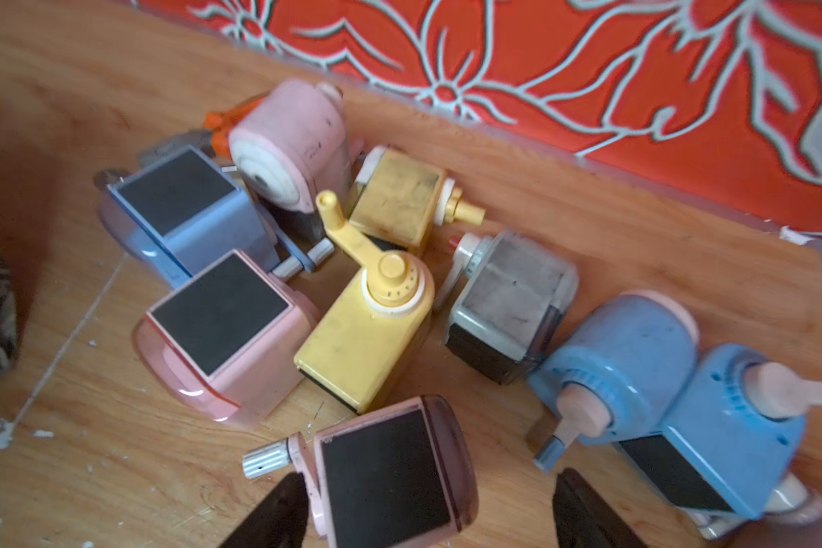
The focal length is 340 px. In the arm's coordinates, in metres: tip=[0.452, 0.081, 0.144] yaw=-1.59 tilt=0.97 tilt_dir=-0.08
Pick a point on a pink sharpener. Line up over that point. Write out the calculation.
Pink sharpener: at (388, 483)
Where the gripper would land: (423, 492)
Error right in the picture ≈ -0.014 m
Error up in the picture ≈ 0.004 m
Picture right, in the arm's axes = (cos(yaw), sin(yaw)) = (cos(-1.59), sin(-1.59)) = (-0.019, -1.000)
Picture up, in the arm's axes = (-sin(yaw), cos(yaw)) = (1.000, -0.019)
Move = error right * picture right + error up * picture up = -0.014 * (-0.019, -1.000) + 0.004 * (1.000, -0.019) = (0.004, 0.014) m
Target = tip + move = (0.452, 0.081) + (0.004, 0.014) = (0.456, 0.095) m
Length of the move = sqrt(0.004^2 + 0.014^2) = 0.015 m
Lined up before moving (within 0.02 m)? 0.015 < 0.02, so yes
